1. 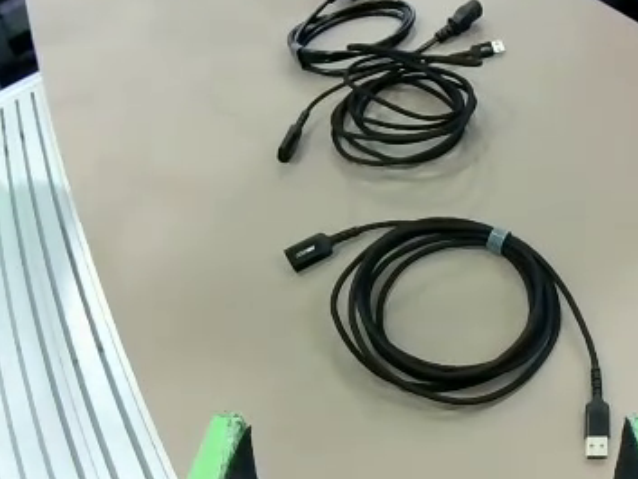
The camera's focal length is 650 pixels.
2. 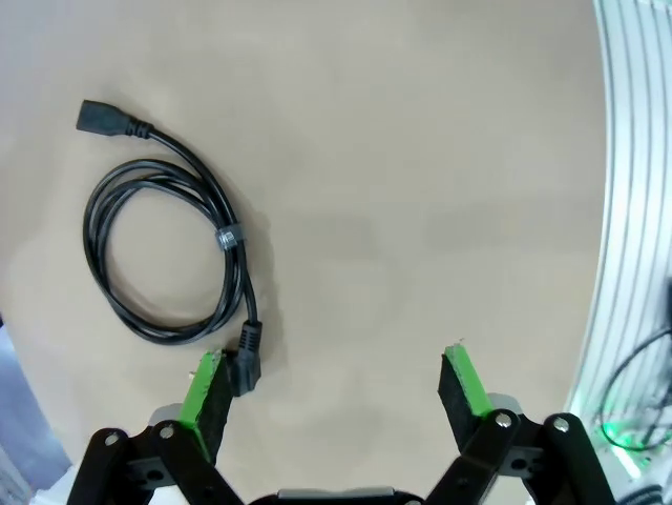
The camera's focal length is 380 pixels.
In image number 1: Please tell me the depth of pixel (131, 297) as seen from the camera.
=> 47.8 centimetres.
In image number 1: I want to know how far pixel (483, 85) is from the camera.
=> 58.5 centimetres.
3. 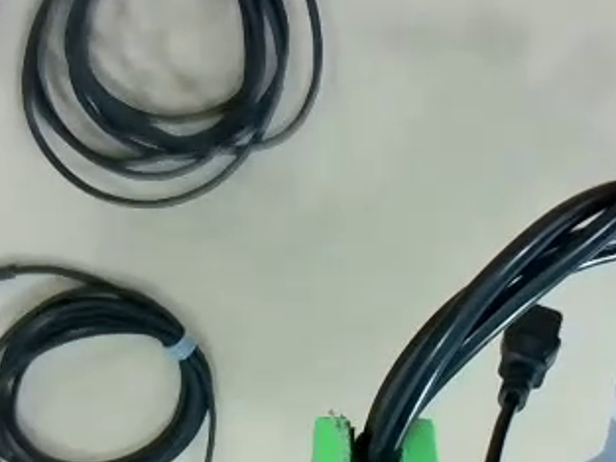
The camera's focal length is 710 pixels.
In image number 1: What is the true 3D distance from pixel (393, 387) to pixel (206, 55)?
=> 45.7 centimetres.
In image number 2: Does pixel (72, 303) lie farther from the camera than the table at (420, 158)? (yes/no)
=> Yes.
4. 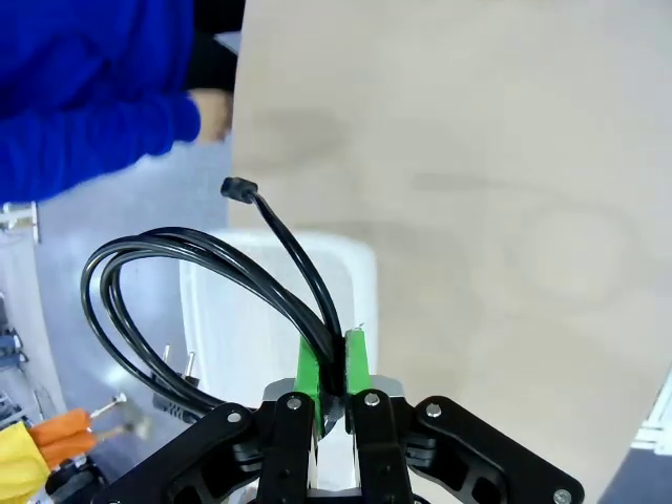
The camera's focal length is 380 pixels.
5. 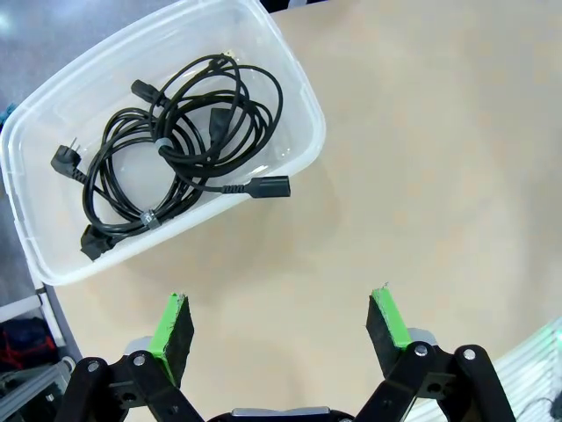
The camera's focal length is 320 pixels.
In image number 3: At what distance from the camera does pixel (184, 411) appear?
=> 42.1 centimetres.
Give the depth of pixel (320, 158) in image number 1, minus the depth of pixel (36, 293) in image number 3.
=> 17.6 centimetres.
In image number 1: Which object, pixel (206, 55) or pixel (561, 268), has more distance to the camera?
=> Pixel (206, 55).
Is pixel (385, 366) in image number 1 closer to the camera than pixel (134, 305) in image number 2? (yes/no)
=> No.
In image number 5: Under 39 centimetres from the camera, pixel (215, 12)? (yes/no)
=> Yes.
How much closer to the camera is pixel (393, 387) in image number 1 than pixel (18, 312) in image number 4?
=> 237.0 centimetres.
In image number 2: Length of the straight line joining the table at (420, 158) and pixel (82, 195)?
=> 25.9 centimetres.
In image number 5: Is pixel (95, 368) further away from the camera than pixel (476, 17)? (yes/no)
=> No.
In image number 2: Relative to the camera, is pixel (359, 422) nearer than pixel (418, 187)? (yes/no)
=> No.
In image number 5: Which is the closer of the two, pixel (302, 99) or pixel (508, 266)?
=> Pixel (302, 99).
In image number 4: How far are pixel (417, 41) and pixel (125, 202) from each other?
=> 190.4 centimetres.
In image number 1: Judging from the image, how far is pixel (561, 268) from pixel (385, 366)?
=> 14.1 centimetres.
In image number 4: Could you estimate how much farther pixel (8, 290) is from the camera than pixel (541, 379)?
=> 238.5 centimetres.
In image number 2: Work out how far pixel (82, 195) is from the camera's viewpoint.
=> 25.8 centimetres.
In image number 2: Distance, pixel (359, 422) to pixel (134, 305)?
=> 21.1 centimetres.
